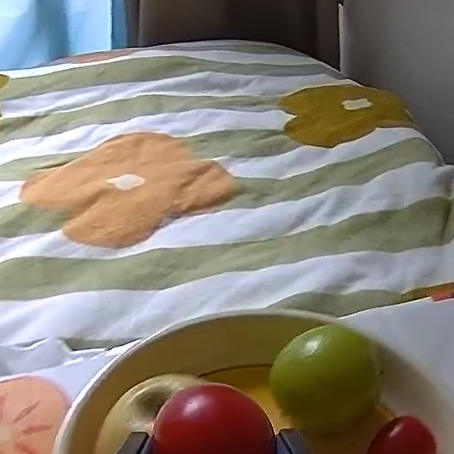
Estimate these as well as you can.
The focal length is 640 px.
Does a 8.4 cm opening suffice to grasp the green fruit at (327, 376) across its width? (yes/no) Yes.
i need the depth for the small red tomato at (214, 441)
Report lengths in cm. That's 14.0 cm.
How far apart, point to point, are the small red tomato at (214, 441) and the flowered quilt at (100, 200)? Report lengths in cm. It comes to 72.3 cm.
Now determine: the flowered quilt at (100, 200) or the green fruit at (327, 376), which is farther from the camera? The flowered quilt.
